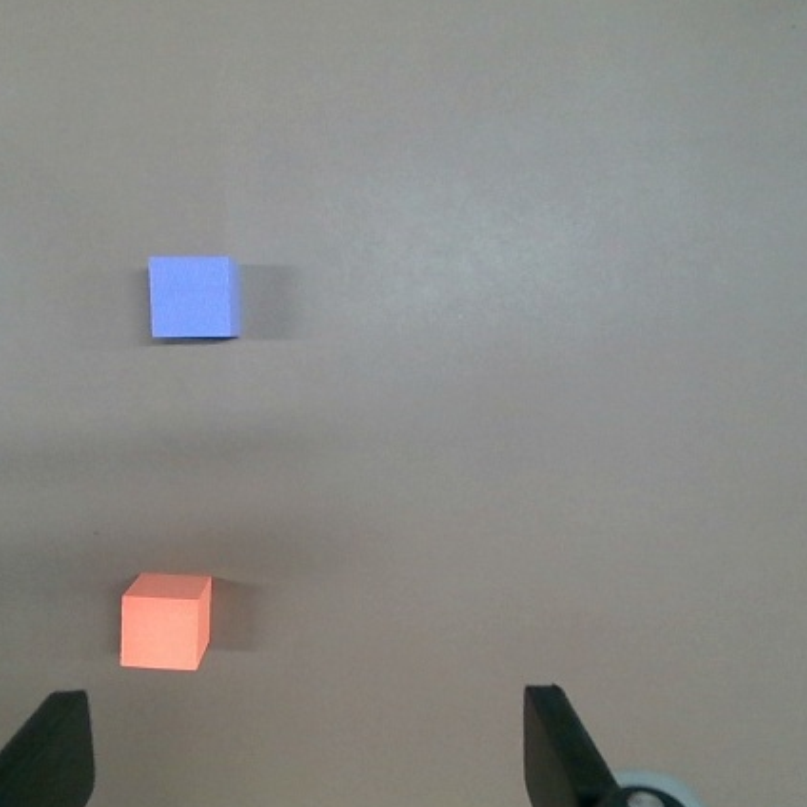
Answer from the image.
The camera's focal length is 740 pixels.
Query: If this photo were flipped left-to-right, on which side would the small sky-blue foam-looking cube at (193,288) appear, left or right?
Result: Right
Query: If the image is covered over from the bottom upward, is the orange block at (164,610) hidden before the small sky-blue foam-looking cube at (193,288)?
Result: Yes
